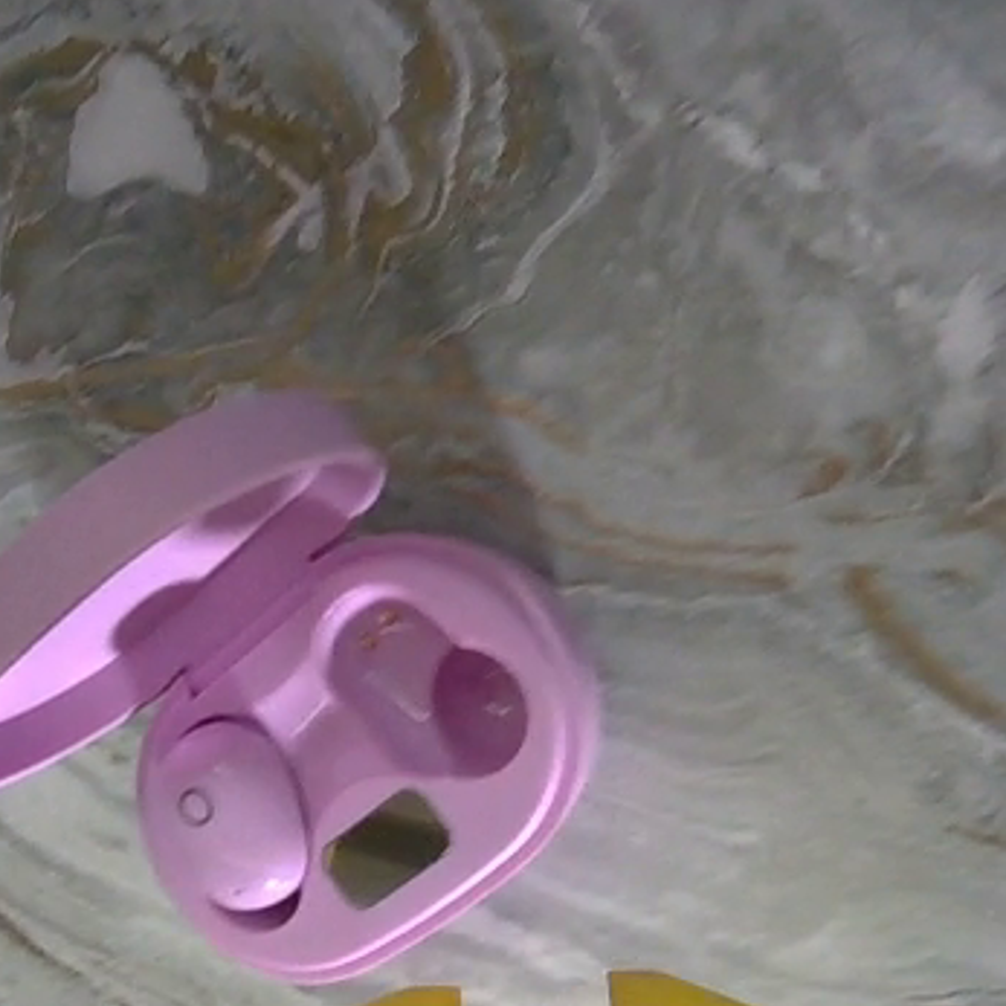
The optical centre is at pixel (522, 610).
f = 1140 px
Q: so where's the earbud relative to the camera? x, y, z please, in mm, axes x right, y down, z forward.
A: -33, 21, 124
